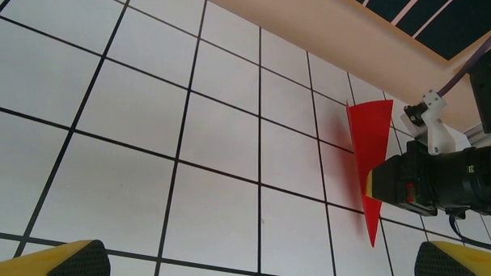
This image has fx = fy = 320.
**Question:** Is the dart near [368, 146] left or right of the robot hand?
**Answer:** Right.

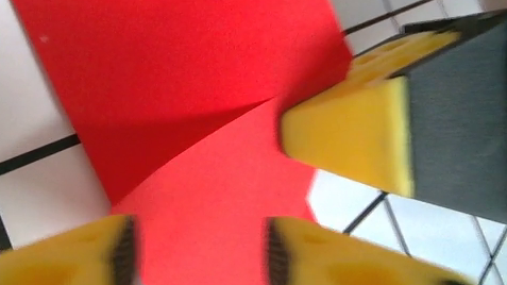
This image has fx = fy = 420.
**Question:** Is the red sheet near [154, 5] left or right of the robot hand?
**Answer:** Left.

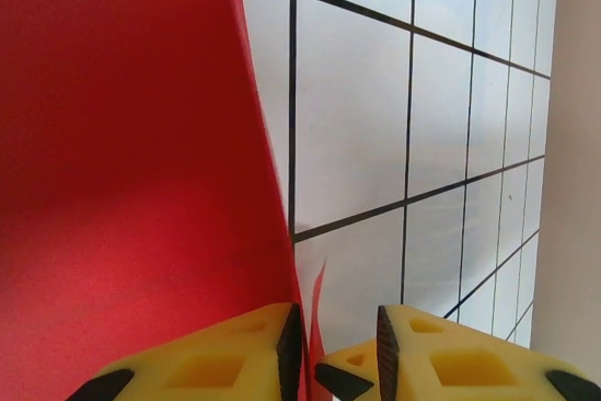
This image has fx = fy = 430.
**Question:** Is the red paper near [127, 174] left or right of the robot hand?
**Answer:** Left.

